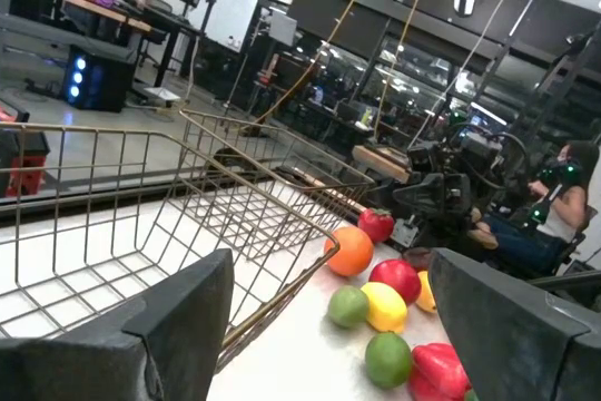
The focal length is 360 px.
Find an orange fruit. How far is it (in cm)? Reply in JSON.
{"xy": [351, 261], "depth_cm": 50.9}
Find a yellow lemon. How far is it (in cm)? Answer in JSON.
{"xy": [387, 305], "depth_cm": 43.3}
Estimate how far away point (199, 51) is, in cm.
495.5
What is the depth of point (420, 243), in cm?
71.2
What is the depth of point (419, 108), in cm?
439.7
